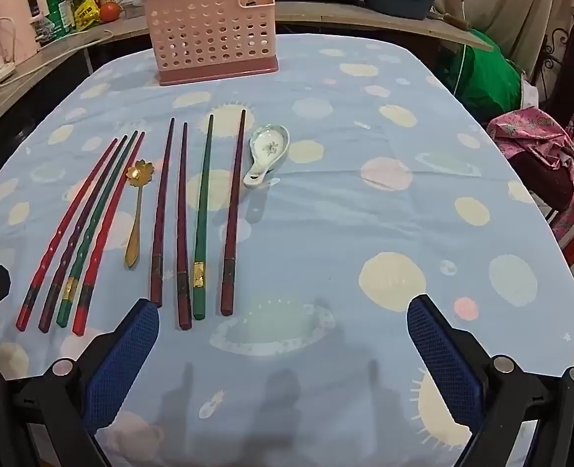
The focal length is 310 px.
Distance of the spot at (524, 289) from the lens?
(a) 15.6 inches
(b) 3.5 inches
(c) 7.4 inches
c
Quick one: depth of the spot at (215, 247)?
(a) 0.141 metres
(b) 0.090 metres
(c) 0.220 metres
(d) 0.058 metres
c
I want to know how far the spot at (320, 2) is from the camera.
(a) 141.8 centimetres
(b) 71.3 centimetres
b
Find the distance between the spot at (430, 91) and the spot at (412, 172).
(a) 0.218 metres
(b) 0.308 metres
a
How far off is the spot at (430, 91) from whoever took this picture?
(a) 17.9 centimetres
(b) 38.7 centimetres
b
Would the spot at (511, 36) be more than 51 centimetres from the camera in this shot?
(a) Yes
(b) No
a
